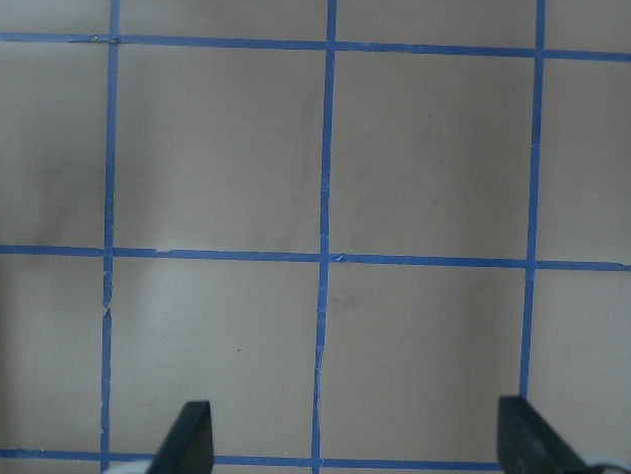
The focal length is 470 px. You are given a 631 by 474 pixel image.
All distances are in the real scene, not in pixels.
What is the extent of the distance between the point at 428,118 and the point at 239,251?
25.9cm

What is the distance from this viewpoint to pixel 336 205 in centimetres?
52.9

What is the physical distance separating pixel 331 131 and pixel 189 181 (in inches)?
6.61

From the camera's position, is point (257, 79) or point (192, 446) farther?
point (257, 79)

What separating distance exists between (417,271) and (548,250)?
0.493ft

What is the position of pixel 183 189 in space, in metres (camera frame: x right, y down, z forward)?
(-0.148, -0.053, 0.526)

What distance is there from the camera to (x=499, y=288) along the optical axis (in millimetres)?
533

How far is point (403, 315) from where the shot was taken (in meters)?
0.532

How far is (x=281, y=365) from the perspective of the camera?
531 mm

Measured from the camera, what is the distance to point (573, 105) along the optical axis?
529 mm

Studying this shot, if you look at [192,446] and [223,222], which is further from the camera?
[223,222]

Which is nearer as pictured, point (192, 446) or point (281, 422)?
point (192, 446)

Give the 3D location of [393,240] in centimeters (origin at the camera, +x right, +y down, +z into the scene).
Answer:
(8.7, 0.3, 53.0)

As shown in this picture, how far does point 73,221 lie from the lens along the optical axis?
0.525m

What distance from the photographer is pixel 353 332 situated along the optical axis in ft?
1.744

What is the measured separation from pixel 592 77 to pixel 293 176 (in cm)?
35.5

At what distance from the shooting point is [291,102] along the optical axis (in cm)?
52.6

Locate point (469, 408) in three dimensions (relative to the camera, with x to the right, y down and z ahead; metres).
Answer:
(0.175, 0.195, 0.534)

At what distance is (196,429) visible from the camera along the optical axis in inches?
5.05

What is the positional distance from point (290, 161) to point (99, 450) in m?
0.390

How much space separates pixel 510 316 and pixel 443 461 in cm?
18.2
